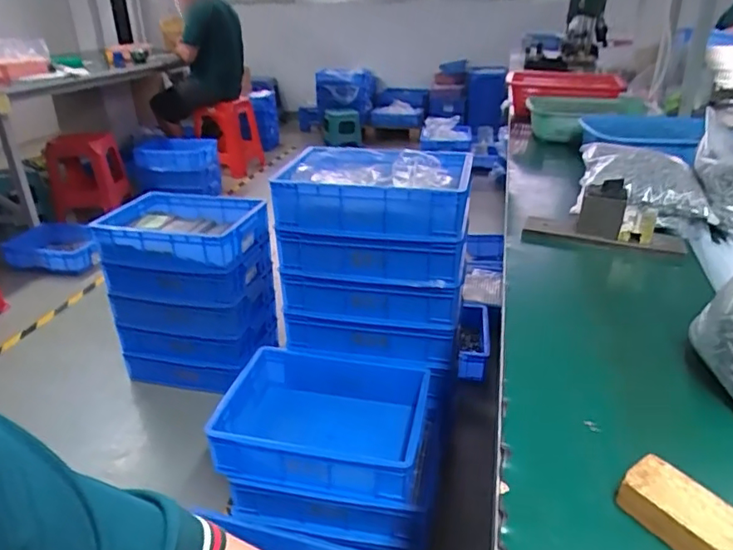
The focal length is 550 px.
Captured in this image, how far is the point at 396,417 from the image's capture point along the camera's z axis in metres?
1.273

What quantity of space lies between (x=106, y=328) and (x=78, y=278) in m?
0.263

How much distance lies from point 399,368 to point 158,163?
2024 millimetres

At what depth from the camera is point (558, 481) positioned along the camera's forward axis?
1.278 feet

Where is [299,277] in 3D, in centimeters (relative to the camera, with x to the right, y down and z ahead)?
(-14.8, 0.5, 122.1)

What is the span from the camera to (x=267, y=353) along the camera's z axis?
1.259m

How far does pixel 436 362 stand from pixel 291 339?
1.106 feet

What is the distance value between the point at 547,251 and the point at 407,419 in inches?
24.89

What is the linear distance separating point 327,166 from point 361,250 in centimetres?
29.9

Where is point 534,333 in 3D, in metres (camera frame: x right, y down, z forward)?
(0.197, 0.069, 0.647)

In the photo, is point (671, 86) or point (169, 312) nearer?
point (671, 86)

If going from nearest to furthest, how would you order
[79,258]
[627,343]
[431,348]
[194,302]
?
[627,343] < [431,348] < [194,302] < [79,258]

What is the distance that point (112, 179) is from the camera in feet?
8.790

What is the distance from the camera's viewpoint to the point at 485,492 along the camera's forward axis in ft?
4.302

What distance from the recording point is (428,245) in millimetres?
1119

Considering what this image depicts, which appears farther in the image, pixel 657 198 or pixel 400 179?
pixel 400 179

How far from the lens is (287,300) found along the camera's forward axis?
1.254m

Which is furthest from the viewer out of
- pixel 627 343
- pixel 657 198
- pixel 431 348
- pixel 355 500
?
pixel 431 348

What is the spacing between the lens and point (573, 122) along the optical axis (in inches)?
45.15

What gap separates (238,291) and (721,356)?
1.209 meters

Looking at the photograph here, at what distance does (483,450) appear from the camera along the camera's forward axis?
1.372 metres

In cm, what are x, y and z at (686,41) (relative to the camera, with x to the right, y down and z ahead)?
(82.9, -60.3, 143.2)

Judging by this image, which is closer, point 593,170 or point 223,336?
point 593,170
